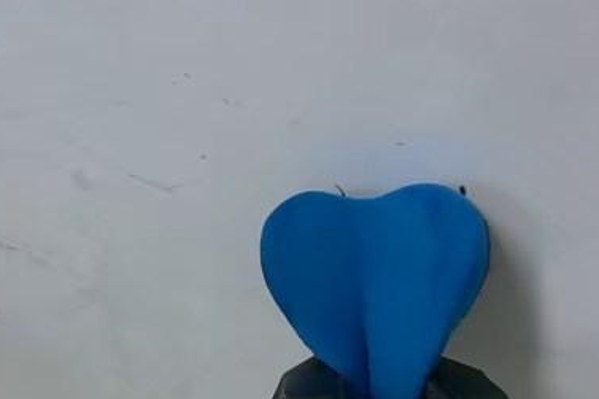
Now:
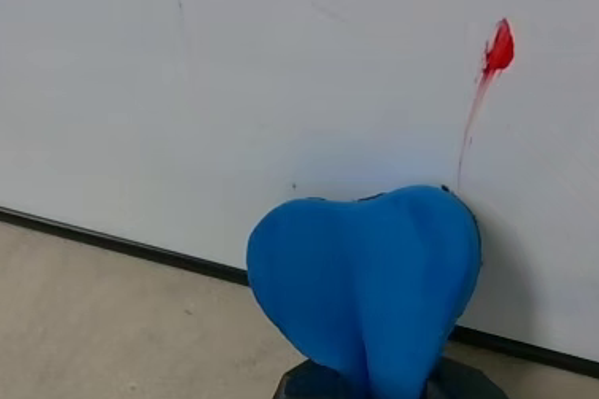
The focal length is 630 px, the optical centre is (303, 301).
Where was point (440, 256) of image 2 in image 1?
moved
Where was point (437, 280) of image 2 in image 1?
moved
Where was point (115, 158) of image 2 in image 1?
out of view
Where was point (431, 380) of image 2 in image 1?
on the gripper
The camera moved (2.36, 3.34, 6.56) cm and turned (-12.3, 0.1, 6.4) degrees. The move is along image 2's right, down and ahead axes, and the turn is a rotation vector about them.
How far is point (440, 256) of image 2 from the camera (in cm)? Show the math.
Match in image 1: it moved, so can't triangulate
Estimated depth ≈ 8.9 cm
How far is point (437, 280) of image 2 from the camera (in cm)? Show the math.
Match in image 1: it moved, so can't triangulate
Estimated depth ≈ 8.9 cm
